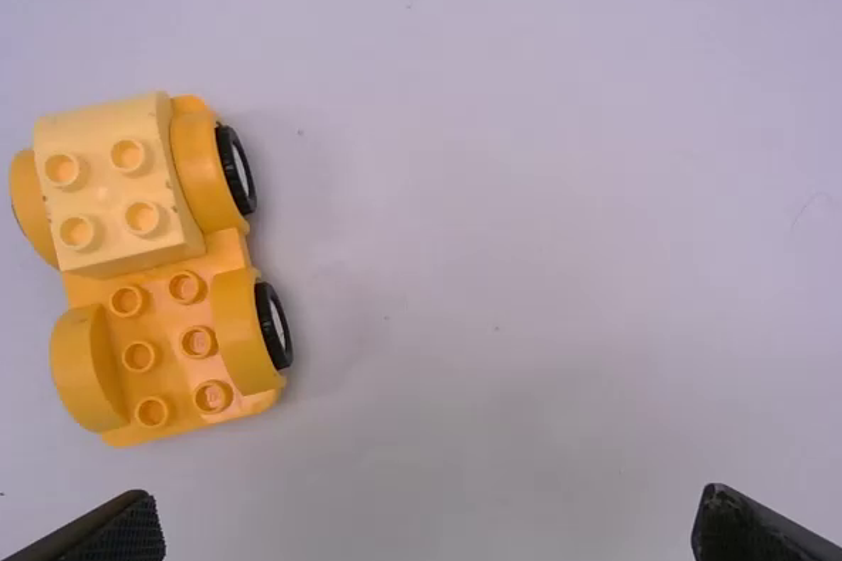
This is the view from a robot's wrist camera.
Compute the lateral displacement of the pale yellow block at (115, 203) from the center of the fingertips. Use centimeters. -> 7.8 cm left.
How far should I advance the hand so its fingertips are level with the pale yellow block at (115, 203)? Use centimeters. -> Around 6.7 cm.
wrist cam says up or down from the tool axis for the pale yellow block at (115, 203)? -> Up.
